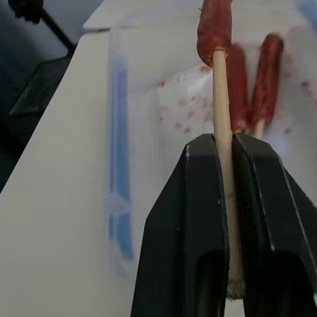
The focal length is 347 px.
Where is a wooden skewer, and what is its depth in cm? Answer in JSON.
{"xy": [221, 109], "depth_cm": 10.5}
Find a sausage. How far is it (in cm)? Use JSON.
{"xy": [214, 8], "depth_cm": 15.0}
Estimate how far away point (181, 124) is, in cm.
27.4
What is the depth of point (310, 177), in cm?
21.1
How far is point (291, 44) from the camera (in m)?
0.297
